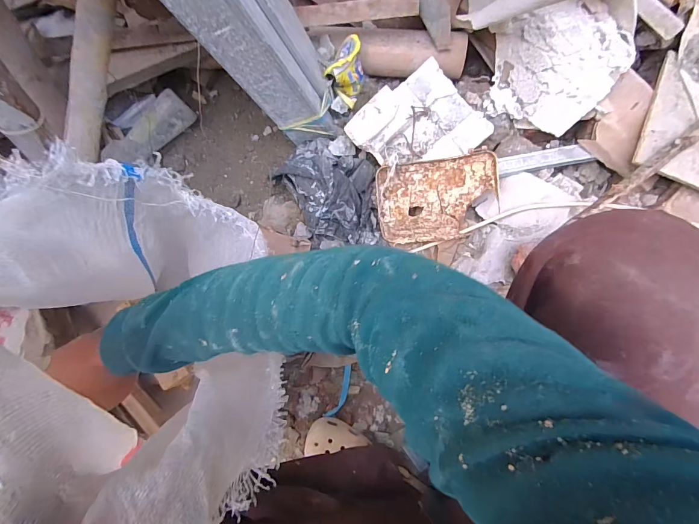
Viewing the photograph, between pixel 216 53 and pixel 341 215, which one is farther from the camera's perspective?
pixel 341 215

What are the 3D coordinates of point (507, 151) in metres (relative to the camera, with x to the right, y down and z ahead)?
(0.270, -0.189, 0.597)

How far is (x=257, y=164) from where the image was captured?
683mm

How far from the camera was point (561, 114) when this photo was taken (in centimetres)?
55.2

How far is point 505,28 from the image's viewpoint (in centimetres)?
53.9

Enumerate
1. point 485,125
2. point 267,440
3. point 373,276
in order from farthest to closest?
point 485,125 > point 267,440 > point 373,276

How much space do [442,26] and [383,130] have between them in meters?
0.179

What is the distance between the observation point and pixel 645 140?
20.50 inches

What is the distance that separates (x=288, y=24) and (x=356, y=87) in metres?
0.155

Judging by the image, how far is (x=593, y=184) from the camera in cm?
61.3

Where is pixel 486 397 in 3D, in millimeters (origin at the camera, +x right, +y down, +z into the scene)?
(56, 56, 144)

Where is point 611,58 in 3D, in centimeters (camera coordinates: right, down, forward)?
(38.9, -30.2, 52.0)

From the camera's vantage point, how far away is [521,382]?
0.143m

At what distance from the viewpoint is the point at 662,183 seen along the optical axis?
0.549 meters

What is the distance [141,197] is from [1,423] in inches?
10.82

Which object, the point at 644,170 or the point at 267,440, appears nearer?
the point at 267,440

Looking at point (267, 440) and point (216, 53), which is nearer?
point (267, 440)

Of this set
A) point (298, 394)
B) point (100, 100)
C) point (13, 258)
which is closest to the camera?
point (13, 258)

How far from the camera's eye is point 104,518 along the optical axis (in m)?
0.177

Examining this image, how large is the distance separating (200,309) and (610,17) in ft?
2.259

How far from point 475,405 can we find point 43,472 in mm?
211

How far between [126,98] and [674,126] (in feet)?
3.205

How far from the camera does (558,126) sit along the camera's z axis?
564 millimetres
